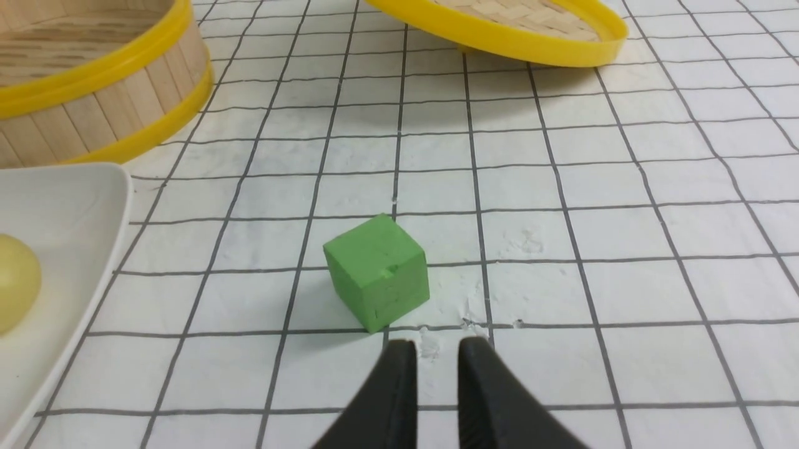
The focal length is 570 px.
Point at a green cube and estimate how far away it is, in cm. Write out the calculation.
Pixel: (372, 254)
Endpoints: (353, 228), (405, 313)
Apparent span = sqrt((405 - 353)^2 + (313 - 228)^2) = 100 px
True span ≈ 4.4 cm
Depth = focal length * true span / apparent span = 570 * 4.4 / 100 = 25.1 cm
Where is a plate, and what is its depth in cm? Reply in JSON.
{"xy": [65, 201], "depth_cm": 32.2}
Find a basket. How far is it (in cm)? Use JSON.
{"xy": [107, 73], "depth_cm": 33.4}
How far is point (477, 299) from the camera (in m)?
0.262
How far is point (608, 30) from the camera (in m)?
0.432
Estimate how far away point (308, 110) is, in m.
0.398
